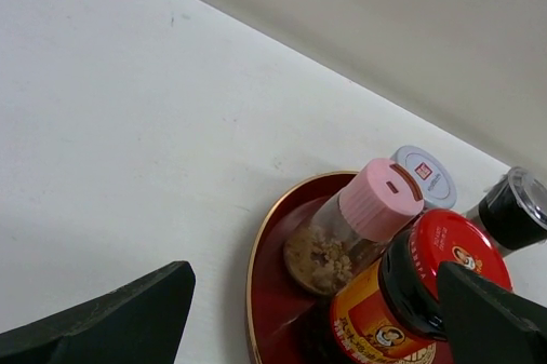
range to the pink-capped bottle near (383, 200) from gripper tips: 4.6 inches
